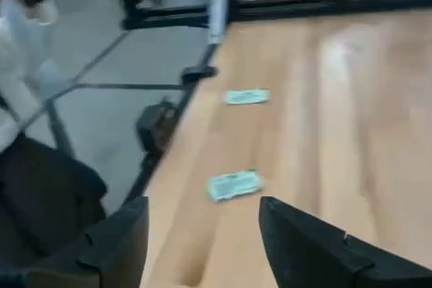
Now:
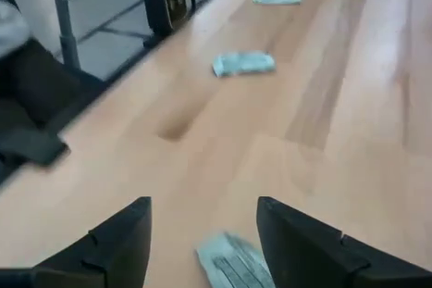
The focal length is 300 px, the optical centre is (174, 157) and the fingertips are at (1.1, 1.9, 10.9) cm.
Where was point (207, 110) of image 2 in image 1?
[216, 245]
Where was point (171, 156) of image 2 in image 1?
out of view
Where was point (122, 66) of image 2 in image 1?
[127, 198]
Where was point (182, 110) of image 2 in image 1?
[194, 248]
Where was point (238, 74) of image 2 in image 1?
[232, 197]
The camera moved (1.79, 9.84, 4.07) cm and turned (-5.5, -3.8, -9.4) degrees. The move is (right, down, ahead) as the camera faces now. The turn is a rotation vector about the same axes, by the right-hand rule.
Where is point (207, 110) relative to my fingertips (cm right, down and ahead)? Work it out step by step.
Match in image 1: (216, 245)
Lens distortion: small
With the camera's turn undone = (216, 245) rotated by (5.5, 3.8, 9.4) degrees = (223, 222)
Parallax in y = 222 - 110 = 112 px
Pixels from centre = 222 - 157 = 65 px
Depth = (focal length * move down - pixels from centre * move ahead) / parallax = (300 * 9.84 - 65 * 4.07) / 112 = (2952 - 264.55) / 112 = 2687.45 / 112 = 24.0 cm
Right of the camera = (x - centre x) * depth / focal length = (207 - 174) * 24.0 / 300 = 2.6 cm
Down from the camera = (y - centre y) * depth / focal length = (110 - 157) * 24.0 / 300 = -3.8 cm
From the fingertips = (right, down, depth) - fingertips = (2.6, -3.8, 24.0) - (1.1, 1.9, 10.9) = (1.5, -5.7, 13.1) cm
Would the fingertips close on that exact spot? no
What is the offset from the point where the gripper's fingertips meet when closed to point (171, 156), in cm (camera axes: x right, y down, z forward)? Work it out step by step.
Match in image 1: out of view, so can't triangulate
Depth by eye ~ 20.5 cm
Right of the camera = (x - centre x) * depth / focal length = (171 - 174) * 20.5 / 300 = -0.2 cm
Down from the camera = (y - centre y) * depth / focal length = (156 - 157) * 20.5 / 300 = -0.1 cm
From the fingertips = (right, down, depth) - fingertips = (-0.2, -0.1, 20.5) - (1.1, 1.9, 10.9) = (-1.3, -2.0, 9.6) cm
Would the fingertips close on that exact spot? no
